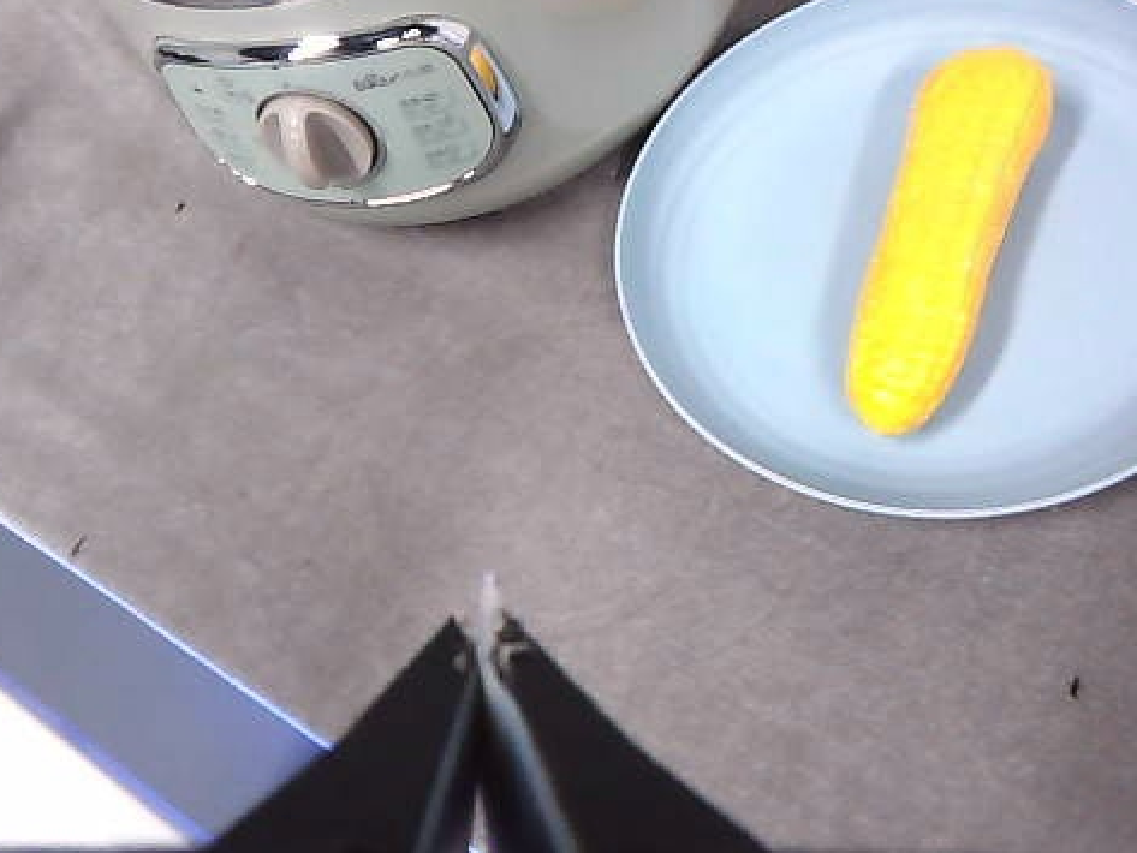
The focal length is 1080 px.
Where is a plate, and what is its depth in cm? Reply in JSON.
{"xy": [1097, 368], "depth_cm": 33.1}
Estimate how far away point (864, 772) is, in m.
0.310
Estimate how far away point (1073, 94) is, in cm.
36.7
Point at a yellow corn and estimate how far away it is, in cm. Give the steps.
Pixel: (979, 123)
Edges: (868, 425), (1006, 48)
Apparent size = √((1006 - 868)² + (425 - 48)²) = 401 px
True size ≈ 13.0 cm
Depth = focal length · true size / apparent size = 1080 · 13.0 / 401 = 35.0 cm
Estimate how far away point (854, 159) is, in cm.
38.5
